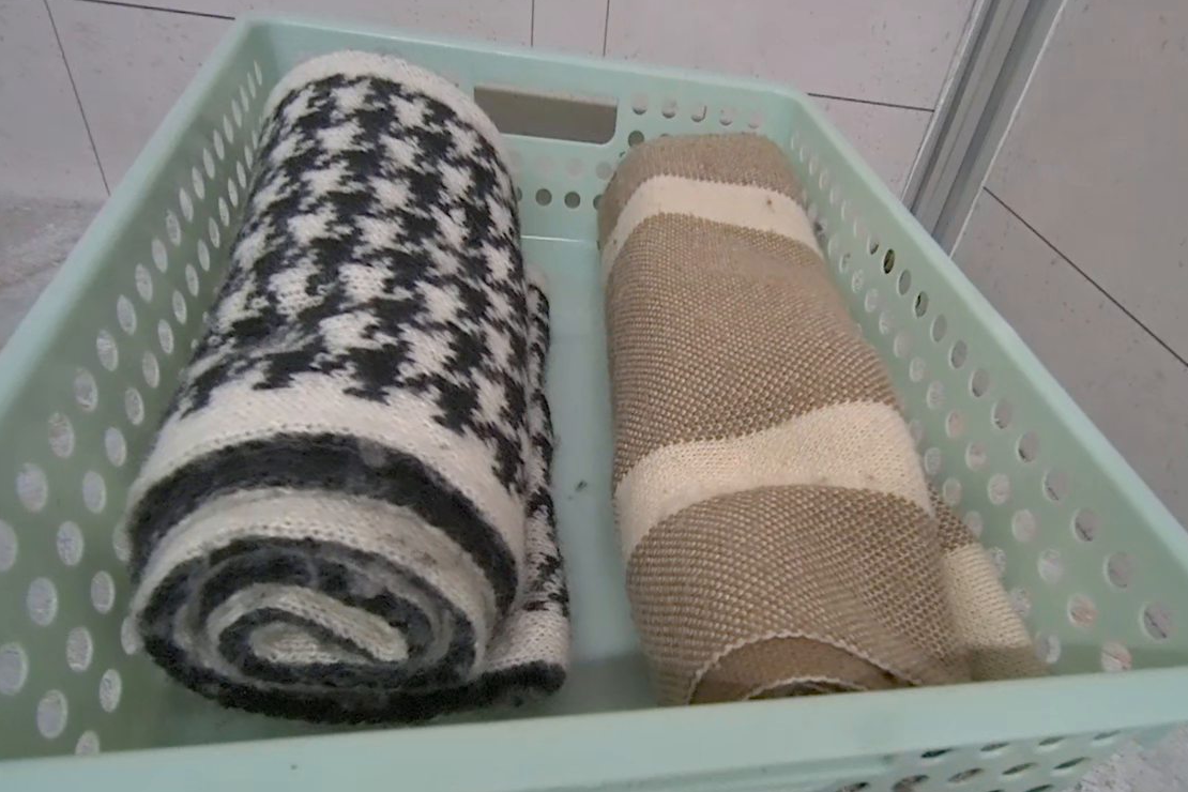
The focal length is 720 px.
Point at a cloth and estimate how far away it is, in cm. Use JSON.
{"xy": [809, 577], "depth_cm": 16.7}
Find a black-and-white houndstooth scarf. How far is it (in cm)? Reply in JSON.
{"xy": [346, 568], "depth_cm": 14.8}
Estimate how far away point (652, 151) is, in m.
0.339
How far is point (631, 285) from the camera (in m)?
0.271
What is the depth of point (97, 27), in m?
0.327
